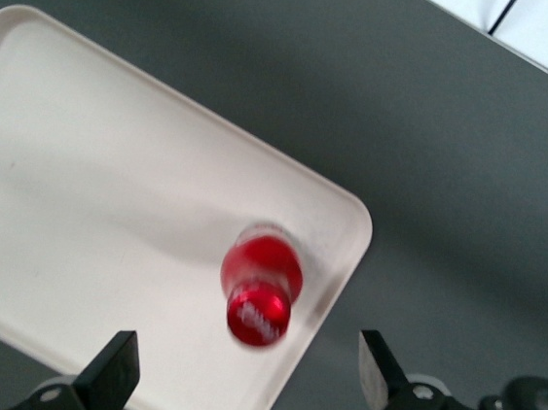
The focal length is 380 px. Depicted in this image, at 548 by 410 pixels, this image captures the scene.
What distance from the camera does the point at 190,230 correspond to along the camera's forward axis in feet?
1.110

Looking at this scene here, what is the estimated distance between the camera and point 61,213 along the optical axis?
1.091ft

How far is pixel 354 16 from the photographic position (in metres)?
0.335

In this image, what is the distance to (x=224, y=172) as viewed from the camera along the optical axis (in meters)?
0.337

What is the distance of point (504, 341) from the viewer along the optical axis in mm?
357

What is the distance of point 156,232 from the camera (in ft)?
1.106

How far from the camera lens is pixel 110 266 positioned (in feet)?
1.105

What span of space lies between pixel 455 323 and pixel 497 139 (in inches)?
6.95

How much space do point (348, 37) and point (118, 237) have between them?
0.274 m

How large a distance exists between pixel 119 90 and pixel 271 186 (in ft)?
0.521

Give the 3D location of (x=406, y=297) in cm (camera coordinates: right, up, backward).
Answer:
(12.4, -8.7, -35.1)

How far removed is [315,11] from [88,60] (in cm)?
20.6

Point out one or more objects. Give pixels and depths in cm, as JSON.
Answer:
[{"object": "coke bottle", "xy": [261, 284], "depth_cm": 17.6}, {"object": "pale cream-pink tray", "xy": [97, 188], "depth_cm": 33.3}]

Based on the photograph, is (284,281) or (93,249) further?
(93,249)

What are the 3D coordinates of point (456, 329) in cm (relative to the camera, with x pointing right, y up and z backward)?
(17.3, -11.9, -35.5)

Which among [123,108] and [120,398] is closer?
[120,398]

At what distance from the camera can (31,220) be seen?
0.332m

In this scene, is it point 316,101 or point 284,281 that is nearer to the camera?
point 284,281
